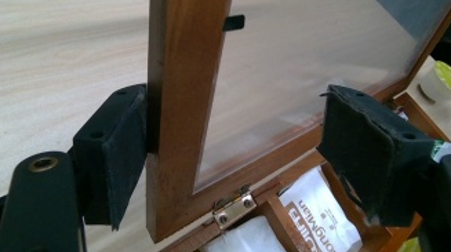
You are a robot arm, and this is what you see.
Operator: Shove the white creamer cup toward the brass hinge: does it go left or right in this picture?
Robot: left
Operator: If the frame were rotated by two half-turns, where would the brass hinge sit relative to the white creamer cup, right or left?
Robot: left
